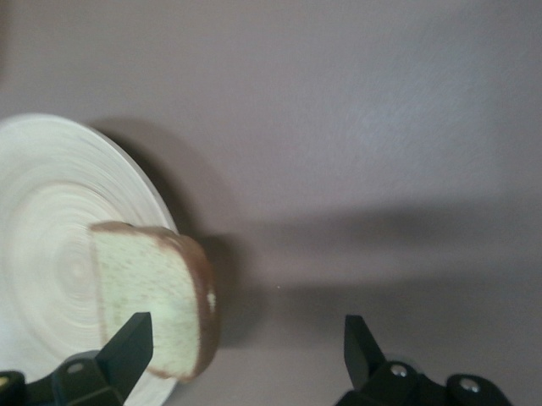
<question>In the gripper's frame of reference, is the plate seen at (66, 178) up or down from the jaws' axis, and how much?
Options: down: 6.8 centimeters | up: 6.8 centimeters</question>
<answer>up: 6.8 centimeters</answer>
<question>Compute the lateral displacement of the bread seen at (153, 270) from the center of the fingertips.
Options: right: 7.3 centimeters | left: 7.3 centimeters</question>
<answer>left: 7.3 centimeters</answer>
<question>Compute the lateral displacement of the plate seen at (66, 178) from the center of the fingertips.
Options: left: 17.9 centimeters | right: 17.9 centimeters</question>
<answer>left: 17.9 centimeters</answer>
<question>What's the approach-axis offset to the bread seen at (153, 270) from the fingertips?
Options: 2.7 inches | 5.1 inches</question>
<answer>2.7 inches</answer>
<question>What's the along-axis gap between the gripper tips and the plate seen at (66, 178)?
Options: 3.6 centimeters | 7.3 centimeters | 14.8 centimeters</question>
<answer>14.8 centimeters</answer>
